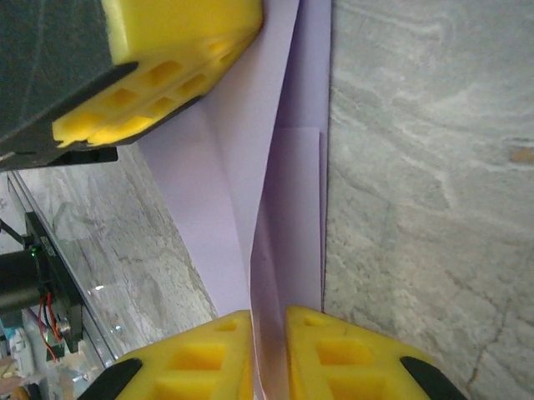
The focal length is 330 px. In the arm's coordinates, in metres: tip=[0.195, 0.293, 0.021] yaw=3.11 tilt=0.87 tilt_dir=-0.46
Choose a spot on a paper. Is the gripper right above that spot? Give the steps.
Paper: pixel (288, 208)
Going straight down, the gripper lands at: (275, 321)
Error right in the image ≈ 0.004 m
Error up in the image ≈ 0.033 m
Image right, in the arm's axes = (cos(yaw), sin(yaw)) = (cos(3.11), sin(3.11)) = (-1.000, 0.032)
Image up, in the arm's axes = (-sin(yaw), cos(yaw)) = (-0.032, -1.000)
Move = error right * image right + error up * image up = 0.004 * (-1.000, 0.032) + 0.033 * (-0.032, -1.000) = (-0.005, -0.033) m
Target = tip + move = (0.195, 0.293) + (-0.005, -0.033) = (0.190, 0.260) m
Distance to move = sqrt((-0.005)^2 + (-0.033)^2) = 0.033 m
Lined up (within 0.02 m)? 0.033 >= 0.02, so no
